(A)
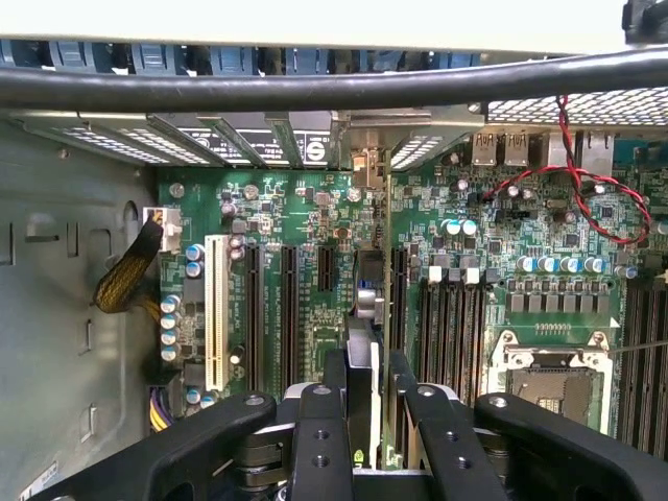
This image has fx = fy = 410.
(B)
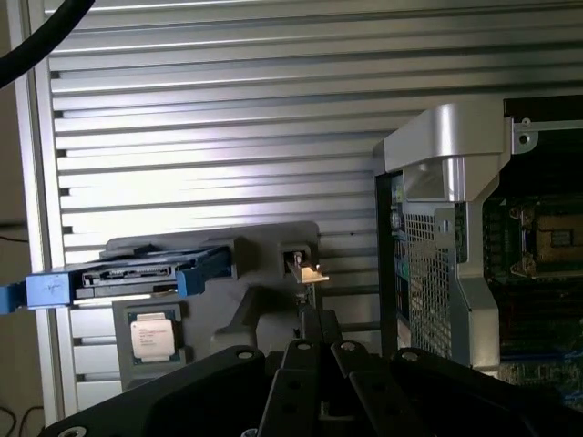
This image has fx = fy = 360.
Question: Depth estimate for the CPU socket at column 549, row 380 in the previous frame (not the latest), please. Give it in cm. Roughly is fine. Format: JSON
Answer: {"result_cm": 24}

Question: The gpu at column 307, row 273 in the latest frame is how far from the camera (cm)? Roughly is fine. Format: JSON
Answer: {"result_cm": 25}

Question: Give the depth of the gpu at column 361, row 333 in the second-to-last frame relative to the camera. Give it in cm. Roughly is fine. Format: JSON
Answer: {"result_cm": 15}

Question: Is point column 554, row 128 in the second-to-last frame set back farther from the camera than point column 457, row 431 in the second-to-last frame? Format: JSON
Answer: {"result": true}

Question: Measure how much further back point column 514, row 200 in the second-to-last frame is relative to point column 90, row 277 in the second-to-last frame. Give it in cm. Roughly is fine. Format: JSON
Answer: {"result_cm": 6}

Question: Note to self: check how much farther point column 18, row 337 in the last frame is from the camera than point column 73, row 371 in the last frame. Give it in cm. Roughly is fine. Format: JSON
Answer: {"result_cm": 93}

